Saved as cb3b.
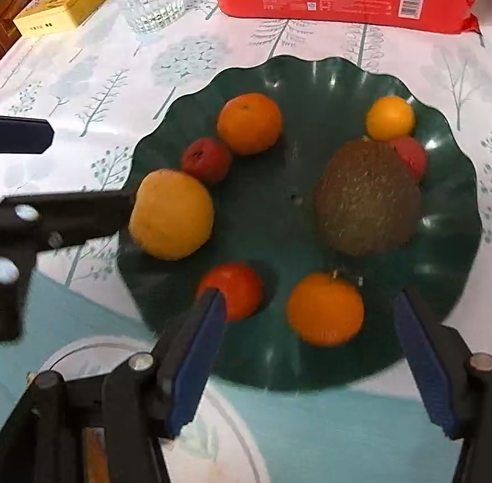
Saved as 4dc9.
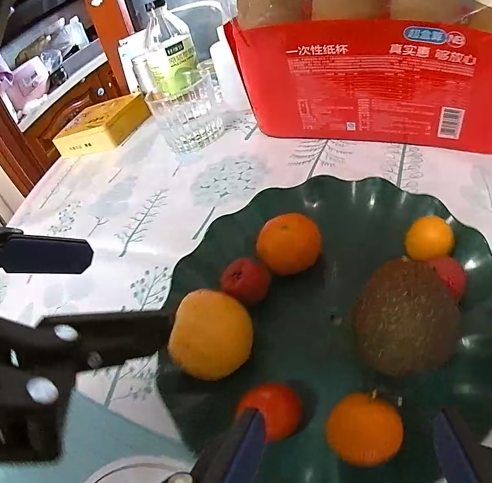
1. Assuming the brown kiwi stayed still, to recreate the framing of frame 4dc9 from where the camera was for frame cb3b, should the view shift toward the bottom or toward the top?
Toward the top.
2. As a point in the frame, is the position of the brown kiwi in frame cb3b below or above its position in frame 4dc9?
Above.
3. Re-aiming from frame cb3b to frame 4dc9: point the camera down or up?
Up.
